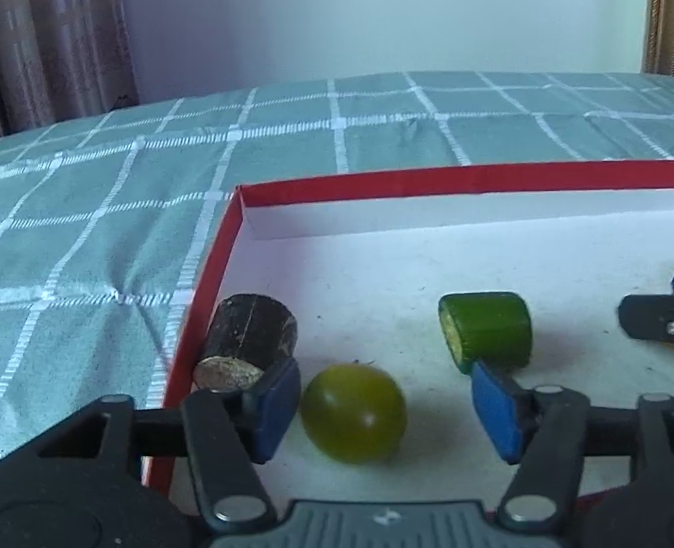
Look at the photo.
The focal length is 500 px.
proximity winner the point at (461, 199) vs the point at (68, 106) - the point at (461, 199)
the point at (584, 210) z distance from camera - 264 mm
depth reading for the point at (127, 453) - 80 mm
